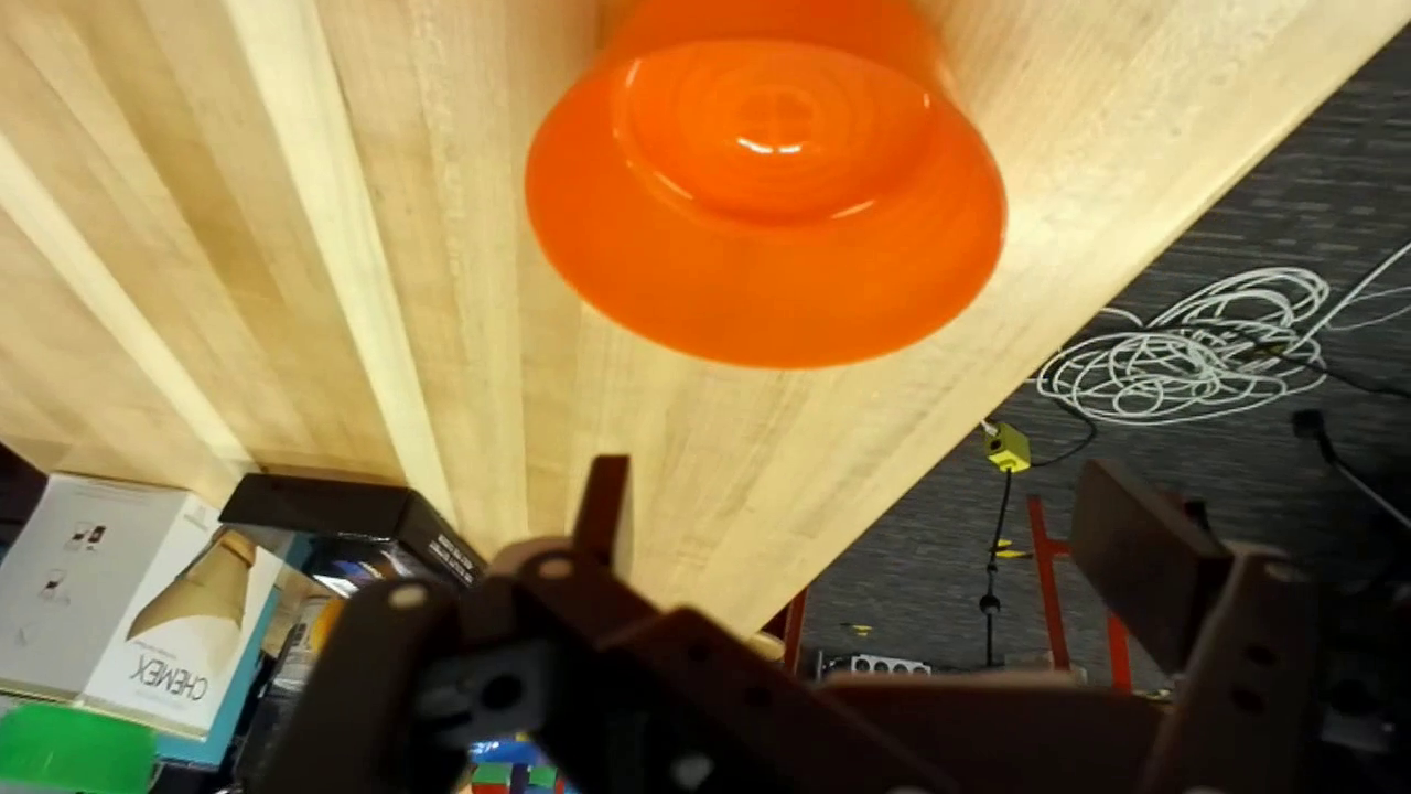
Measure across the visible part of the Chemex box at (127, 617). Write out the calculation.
Real span: about 15.3 cm
Edges: (103, 711), (160, 489)
Apparent span = sqrt((160 - 103)^2 + (711 - 489)^2) = 229 px
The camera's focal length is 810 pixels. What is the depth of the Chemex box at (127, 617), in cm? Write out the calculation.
Depth = focal length * real span / apparent span = 810 * 15.3 / 229 = 54.1 cm
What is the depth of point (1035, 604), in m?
2.962
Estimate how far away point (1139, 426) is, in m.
2.057
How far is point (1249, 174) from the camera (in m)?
1.414
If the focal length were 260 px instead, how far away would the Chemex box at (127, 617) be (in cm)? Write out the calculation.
Depth = focal length * real span / apparent span = 260 * 15.3 / 229 = 17.4 cm
